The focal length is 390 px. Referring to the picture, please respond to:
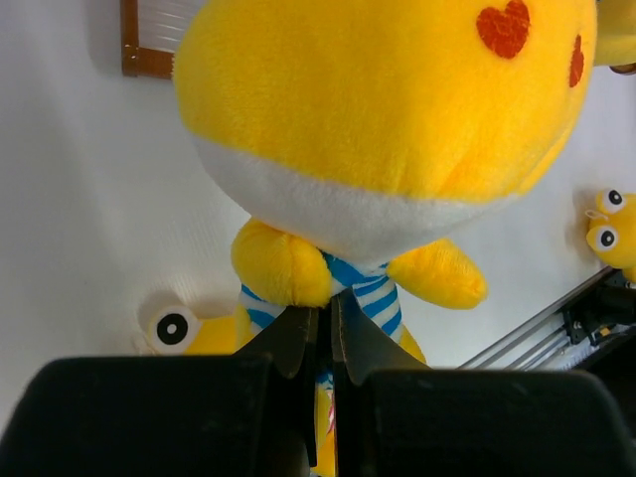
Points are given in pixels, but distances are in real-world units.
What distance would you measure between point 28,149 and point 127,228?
0.09 metres

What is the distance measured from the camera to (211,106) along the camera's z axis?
9.0 centimetres

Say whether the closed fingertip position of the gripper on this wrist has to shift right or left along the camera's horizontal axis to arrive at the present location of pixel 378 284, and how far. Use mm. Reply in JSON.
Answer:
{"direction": "right", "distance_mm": 19}

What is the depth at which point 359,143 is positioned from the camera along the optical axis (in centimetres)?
8.6

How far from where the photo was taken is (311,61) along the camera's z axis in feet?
0.27

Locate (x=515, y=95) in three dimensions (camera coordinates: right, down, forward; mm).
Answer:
(41, -30, 82)

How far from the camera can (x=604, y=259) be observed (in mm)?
637

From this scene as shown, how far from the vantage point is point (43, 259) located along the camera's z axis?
0.968ft

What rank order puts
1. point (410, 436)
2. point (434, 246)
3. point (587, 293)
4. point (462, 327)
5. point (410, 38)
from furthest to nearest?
point (587, 293) > point (462, 327) > point (434, 246) > point (410, 38) > point (410, 436)

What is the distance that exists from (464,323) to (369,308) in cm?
42.8

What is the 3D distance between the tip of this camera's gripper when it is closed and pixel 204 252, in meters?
0.23

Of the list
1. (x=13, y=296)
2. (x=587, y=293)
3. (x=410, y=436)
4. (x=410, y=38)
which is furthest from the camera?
(x=587, y=293)

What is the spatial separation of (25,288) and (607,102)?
2.865 feet

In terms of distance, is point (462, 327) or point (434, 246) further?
point (462, 327)

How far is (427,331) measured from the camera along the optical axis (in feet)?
1.59

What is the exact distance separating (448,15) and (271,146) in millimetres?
46

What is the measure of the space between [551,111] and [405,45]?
3.6 centimetres

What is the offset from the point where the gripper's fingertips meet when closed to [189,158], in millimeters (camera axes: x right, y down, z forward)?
(-120, -91, 195)

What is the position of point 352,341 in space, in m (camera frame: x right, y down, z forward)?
(0.006, 0.023, 0.086)

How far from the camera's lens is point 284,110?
0.09 m

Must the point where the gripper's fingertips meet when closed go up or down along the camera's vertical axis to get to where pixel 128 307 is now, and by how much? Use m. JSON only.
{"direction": "down", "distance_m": 0.038}

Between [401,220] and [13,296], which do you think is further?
[13,296]

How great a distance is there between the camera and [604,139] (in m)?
0.68

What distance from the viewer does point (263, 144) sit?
0.09 metres

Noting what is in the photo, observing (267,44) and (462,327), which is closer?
(267,44)

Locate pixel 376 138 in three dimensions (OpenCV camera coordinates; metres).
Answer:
(0.012, -0.022, 0.085)

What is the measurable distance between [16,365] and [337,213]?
32.0cm
